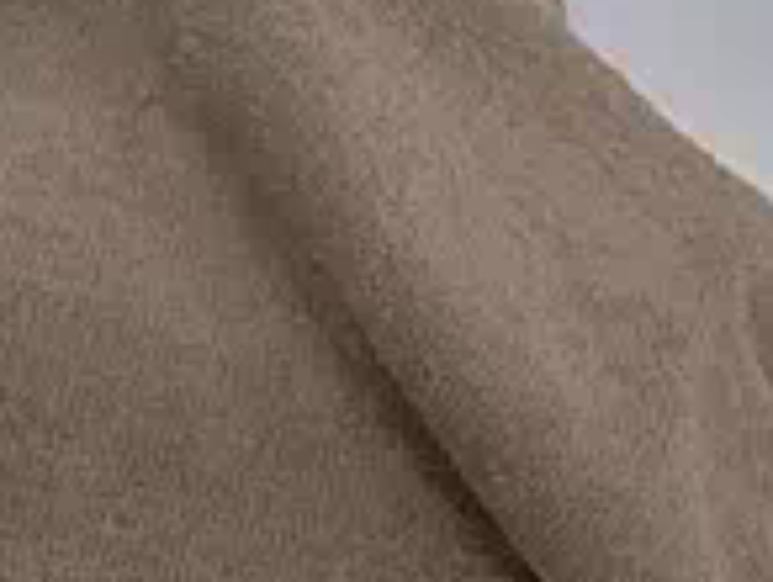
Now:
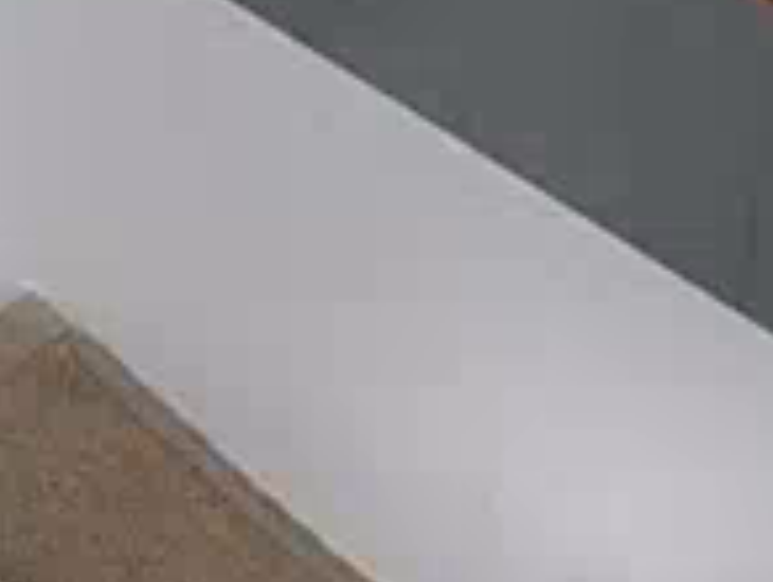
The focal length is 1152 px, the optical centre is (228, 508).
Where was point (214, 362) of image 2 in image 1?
out of view
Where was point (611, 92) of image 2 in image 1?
out of view
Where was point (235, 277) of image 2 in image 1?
out of view
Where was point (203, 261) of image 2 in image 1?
out of view
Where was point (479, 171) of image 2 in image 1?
out of view
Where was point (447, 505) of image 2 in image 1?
out of view
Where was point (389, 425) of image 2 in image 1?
out of view
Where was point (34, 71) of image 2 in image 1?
out of view
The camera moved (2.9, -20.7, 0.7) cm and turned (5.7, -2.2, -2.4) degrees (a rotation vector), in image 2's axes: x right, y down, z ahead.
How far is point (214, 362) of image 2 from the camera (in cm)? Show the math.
In image 1: out of view, so can't triangulate
Estimated depth ≈ 32.5 cm
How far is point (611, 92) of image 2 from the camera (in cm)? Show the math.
In image 1: out of view, so can't triangulate
Estimated depth ≈ 170.5 cm
